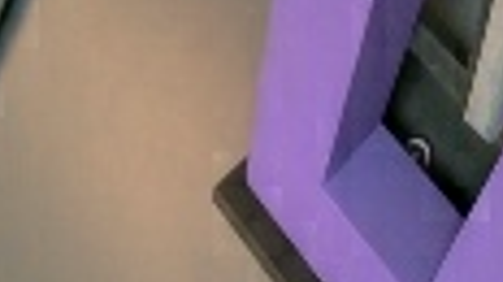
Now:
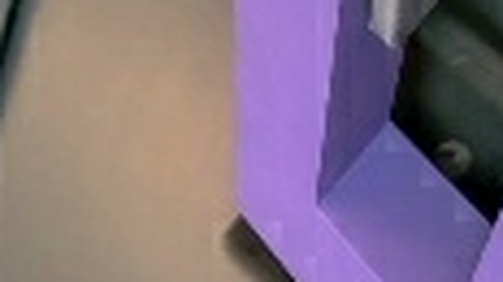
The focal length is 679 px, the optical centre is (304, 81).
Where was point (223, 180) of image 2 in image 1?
[212, 141]
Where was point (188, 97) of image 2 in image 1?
[187, 63]
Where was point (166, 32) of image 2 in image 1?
[173, 1]
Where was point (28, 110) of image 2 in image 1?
[32, 50]
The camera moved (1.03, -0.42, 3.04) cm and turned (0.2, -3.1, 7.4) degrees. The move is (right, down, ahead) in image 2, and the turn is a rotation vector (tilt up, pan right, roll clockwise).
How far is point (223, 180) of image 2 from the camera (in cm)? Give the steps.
In image 1: (212, 141)
Lens distortion: small, but non-square pixels can throw off triangulation
Estimated depth: about 26.1 cm
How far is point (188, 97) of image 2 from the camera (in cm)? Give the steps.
In image 1: (187, 63)
Lens distortion: small
Corrected for the turn = (187, 63) rotated by (-0.2, 3.1, -7.4) degrees = (223, 78)
Disparity in x = 223 - 188 = 35 px
Pixels from centre = 223 - 304 = -81 px
Depth = (focal length * move right - pixels from centre * move ahead) / disparity = (679 * 1.03 - (-81) * 3.04) / 35 = (699.37 - (-246.24)) / 35 = 945.61 / 35 = 27.0 cm
